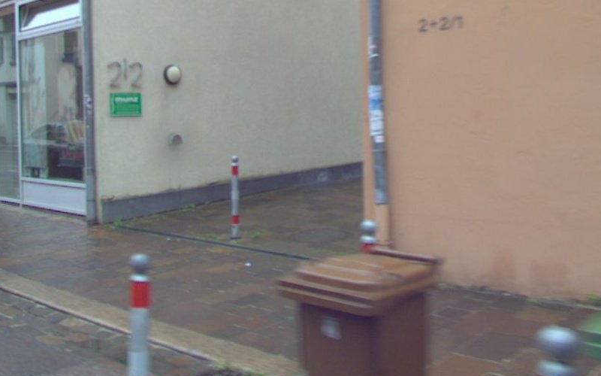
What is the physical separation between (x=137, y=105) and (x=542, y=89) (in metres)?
5.65

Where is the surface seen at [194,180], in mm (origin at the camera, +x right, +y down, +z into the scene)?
(-1496, -111, 10527)

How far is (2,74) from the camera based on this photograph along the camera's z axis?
12.0 m

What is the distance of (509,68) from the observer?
5968mm

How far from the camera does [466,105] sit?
20.4 ft

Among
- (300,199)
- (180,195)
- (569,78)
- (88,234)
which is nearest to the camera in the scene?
(569,78)

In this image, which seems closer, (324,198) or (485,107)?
(485,107)

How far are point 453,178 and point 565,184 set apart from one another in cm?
90

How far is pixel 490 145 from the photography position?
613 cm

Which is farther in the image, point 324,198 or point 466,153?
point 324,198

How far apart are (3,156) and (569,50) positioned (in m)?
9.51

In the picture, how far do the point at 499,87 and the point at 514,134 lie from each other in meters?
0.37

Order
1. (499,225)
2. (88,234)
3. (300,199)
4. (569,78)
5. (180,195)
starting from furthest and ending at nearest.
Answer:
(300,199)
(180,195)
(88,234)
(499,225)
(569,78)

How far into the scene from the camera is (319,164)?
12.3 meters

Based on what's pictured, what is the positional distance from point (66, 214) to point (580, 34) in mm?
7253

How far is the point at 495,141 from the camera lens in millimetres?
6107

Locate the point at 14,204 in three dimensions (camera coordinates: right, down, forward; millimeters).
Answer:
(-4485, 240, 11546)

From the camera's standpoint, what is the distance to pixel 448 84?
6287mm

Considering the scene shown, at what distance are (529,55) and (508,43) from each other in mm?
183

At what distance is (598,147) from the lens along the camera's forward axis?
567cm

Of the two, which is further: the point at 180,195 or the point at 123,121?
the point at 180,195

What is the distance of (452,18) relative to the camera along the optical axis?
20.4 ft

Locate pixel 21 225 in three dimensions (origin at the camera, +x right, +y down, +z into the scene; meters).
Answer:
(-4.25, 0.55, 11.25)
